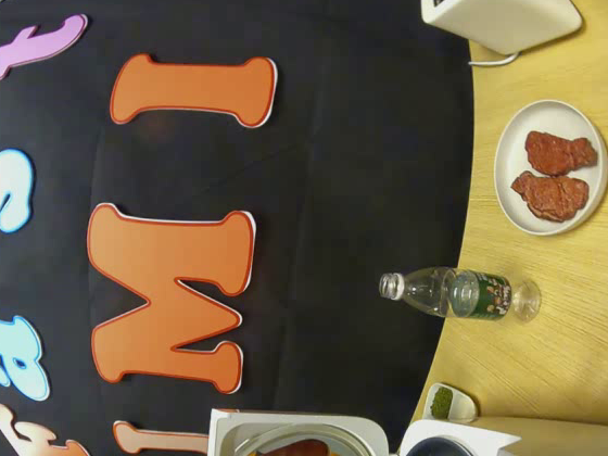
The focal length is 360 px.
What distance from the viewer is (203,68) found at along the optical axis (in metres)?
0.545

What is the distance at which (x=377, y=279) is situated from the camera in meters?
0.601

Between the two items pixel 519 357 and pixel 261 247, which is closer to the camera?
pixel 519 357

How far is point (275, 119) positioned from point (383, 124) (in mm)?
186

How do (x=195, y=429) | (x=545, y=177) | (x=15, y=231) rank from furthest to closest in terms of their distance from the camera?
(x=195, y=429) > (x=15, y=231) > (x=545, y=177)

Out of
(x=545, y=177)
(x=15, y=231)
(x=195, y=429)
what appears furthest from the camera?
(x=195, y=429)

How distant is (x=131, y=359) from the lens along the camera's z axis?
1.775 feet

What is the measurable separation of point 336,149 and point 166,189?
11.37 inches

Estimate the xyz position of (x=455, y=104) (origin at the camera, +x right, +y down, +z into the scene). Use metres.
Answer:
(0.290, -0.286, 0.598)

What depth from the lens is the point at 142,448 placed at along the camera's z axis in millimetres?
569

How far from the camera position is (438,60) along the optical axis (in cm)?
59.0

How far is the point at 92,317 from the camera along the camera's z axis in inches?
20.94

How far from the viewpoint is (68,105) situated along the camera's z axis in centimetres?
51.9

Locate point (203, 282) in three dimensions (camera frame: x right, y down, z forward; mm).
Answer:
(-168, 100, 557)

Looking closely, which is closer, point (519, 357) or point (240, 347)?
point (519, 357)

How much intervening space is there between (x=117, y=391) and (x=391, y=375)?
55.7 cm

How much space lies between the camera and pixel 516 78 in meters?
0.441

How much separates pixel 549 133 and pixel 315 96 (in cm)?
37.7

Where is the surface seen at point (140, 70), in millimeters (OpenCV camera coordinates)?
(-284, -350, 532)

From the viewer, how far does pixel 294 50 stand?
1.844 feet

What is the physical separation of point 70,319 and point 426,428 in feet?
2.069

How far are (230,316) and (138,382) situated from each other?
0.821 feet
